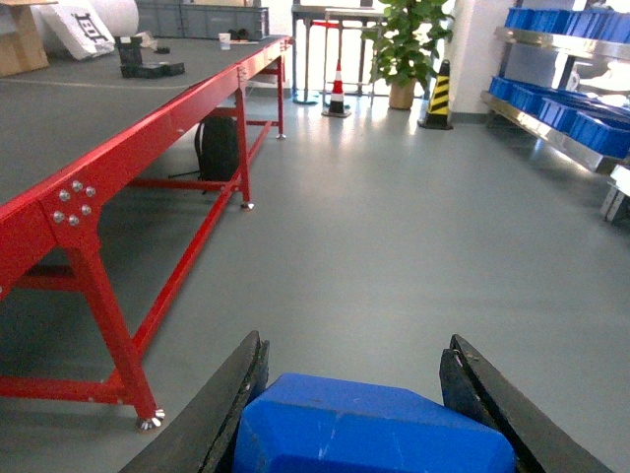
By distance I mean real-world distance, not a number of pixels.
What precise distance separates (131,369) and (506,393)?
3.602 ft

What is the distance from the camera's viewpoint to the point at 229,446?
0.070 meters

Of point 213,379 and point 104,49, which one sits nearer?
point 213,379

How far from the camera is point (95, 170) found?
0.788 meters

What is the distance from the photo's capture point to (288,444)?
0.208ft

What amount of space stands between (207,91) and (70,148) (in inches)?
29.53

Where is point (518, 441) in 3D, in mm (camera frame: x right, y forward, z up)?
(34, 69, -34)

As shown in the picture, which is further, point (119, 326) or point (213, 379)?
point (119, 326)

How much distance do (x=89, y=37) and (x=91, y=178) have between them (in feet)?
4.970

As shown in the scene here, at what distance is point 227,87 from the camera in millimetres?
1748

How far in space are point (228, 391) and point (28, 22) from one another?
2039 mm

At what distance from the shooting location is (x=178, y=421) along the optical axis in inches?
2.62

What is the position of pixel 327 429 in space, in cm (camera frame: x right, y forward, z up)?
(0.1, 6.4, -2.9)

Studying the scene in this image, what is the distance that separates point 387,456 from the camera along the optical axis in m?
0.061

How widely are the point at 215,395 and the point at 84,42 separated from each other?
7.423 feet

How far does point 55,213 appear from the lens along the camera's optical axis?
67.5 cm

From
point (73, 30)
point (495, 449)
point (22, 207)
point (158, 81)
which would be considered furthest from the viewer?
point (73, 30)

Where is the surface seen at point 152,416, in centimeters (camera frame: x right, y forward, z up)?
(-48.7, 112.9, -48.3)

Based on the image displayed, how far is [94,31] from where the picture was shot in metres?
1.901

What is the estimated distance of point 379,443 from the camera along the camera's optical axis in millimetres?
62

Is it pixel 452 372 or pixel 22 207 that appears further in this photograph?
pixel 22 207

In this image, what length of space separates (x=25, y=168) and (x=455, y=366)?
2.917 ft

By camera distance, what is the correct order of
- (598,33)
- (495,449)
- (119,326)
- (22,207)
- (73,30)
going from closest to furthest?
(495,449) < (22,207) < (119,326) < (73,30) < (598,33)
